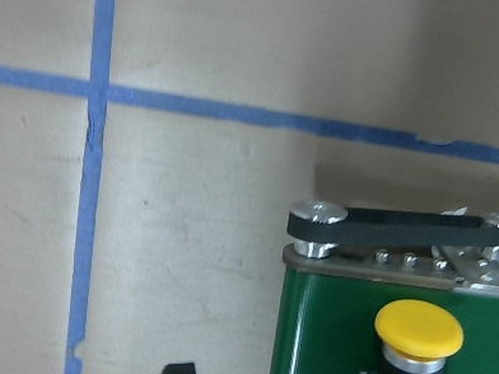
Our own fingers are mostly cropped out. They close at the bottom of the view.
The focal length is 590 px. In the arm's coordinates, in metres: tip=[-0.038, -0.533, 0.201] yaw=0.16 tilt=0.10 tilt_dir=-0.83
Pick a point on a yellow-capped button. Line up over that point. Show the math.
Yellow-capped button: pixel (415, 327)
Spot straight below the gripper: (335, 217)
Offset right in the picture ~ 0.038 m
Offset up in the picture ~ -0.051 m
Picture right, in the arm's axes = (cos(yaw), sin(yaw)) = (cos(0.16), sin(0.16)) = (0.987, 0.159)
Picture up, in the arm's axes = (-sin(yaw), cos(yaw)) = (-0.159, 0.987)
Move = offset right * picture right + offset up * picture up = 0.038 * (0.987, 0.159) + (-0.051) * (-0.159, 0.987) = (0.046, -0.044) m
Goal = tip + move = (-0.038, -0.533) + (0.046, -0.044) = (0.008, -0.577) m
Length of the move = sqrt(0.046**2 + (-0.044)**2) = 0.064 m
Lined up before the move (within 0.02 m)? 0.064 >= 0.02, so no
